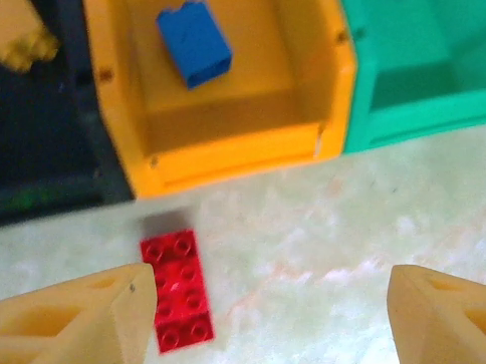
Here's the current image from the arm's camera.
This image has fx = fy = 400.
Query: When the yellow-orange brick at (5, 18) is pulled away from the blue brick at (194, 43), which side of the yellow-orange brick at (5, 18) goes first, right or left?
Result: Left.
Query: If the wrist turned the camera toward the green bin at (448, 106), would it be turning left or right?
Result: Right.
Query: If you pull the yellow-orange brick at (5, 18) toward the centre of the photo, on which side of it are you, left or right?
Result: Right.
